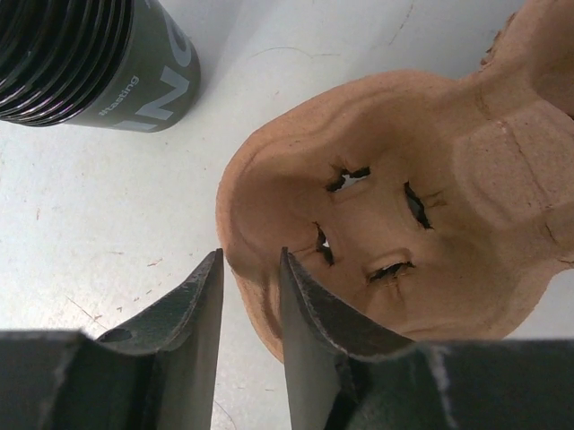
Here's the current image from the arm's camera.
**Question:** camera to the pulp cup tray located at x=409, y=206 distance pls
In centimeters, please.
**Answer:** 17.1

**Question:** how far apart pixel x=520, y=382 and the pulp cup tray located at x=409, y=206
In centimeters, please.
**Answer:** 14.3

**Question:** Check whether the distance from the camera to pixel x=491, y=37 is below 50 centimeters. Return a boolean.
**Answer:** True

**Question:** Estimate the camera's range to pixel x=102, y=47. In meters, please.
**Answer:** 0.133

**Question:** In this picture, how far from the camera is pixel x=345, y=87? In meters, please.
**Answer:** 0.141

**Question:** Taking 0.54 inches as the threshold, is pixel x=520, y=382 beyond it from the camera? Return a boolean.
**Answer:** True

